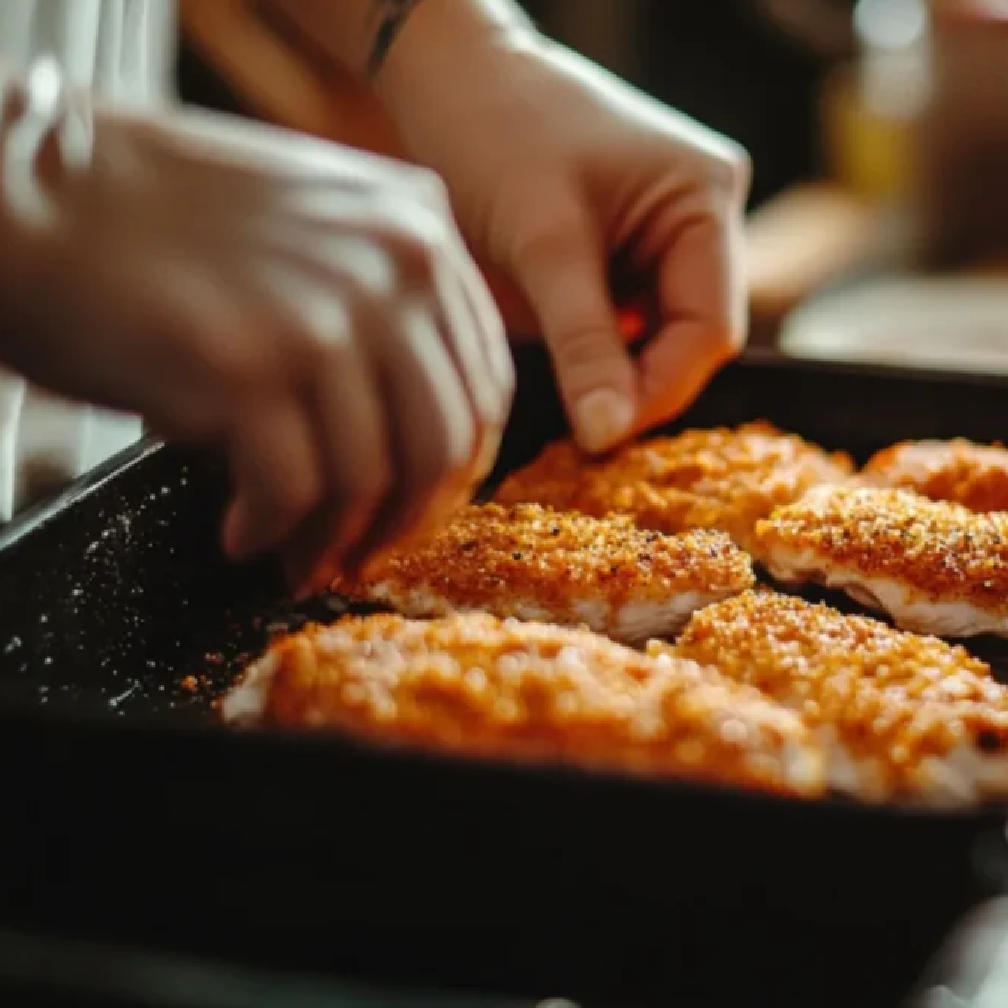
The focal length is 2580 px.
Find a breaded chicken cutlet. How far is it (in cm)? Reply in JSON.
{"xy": [525, 700], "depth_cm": 60.1}
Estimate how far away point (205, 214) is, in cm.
53.4
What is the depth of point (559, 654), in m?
0.623
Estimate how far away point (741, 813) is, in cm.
50.5
